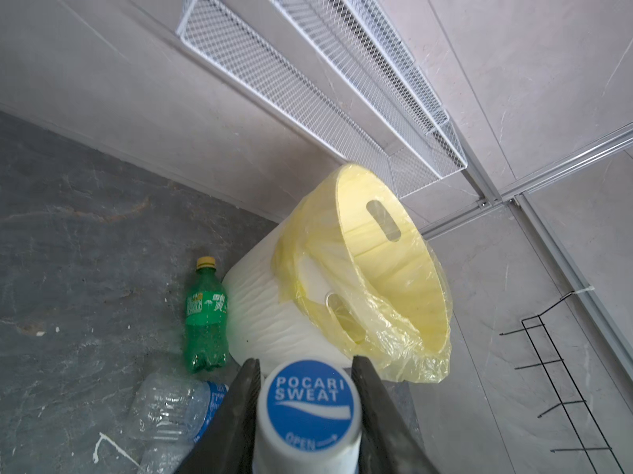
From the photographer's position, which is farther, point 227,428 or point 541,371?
point 541,371

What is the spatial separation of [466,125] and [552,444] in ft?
2.263

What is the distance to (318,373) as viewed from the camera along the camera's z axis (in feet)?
0.253

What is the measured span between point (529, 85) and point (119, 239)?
0.749 metres

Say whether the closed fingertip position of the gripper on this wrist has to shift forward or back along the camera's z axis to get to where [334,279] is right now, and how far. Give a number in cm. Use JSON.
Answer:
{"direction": "forward", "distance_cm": 19.4}

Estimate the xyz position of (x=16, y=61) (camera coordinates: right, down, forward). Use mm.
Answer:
(-394, -215, 324)

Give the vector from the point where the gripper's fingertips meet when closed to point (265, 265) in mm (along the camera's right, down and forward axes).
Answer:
(-71, -9, 289)

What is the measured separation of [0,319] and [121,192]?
209mm

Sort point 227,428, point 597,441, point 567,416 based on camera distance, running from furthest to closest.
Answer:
1. point 567,416
2. point 597,441
3. point 227,428

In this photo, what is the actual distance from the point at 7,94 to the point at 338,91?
0.485 metres

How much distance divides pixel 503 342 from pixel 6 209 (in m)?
1.013

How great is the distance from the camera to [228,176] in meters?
0.557

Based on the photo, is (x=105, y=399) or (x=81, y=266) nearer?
(x=105, y=399)

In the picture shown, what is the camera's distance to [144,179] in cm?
45.8

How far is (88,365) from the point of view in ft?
1.041

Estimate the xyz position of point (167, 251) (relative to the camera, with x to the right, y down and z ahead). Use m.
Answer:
(-0.251, 0.022, 0.440)

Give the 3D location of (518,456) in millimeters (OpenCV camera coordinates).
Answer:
(476, 483, 666)

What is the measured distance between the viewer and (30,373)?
0.281m

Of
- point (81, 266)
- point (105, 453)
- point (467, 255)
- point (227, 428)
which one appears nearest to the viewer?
point (227, 428)

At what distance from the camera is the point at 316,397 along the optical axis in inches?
2.84

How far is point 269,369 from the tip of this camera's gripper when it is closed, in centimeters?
37.4

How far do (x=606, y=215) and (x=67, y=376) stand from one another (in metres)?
1.050

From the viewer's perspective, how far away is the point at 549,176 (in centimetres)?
72.3

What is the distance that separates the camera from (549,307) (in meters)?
0.683

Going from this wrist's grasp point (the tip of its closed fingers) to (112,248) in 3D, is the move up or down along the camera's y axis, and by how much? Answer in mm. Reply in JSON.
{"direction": "up", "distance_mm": 32}

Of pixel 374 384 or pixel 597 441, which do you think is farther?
pixel 597 441

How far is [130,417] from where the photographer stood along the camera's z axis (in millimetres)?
324
